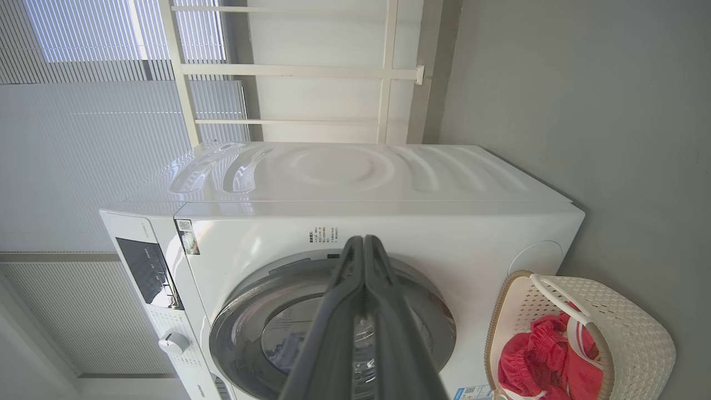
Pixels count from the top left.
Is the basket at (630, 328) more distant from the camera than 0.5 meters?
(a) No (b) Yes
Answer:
a
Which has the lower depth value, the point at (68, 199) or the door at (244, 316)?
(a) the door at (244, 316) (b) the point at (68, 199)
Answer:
a
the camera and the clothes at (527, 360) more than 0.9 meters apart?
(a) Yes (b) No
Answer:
b
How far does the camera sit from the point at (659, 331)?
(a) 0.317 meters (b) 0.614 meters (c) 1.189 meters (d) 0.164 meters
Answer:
a
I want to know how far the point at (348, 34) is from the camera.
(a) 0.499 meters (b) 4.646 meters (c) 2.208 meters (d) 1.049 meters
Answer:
d
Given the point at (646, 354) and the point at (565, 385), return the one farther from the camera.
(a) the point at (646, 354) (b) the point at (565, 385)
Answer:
b
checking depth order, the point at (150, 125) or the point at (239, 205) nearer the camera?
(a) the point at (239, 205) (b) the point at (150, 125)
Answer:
a
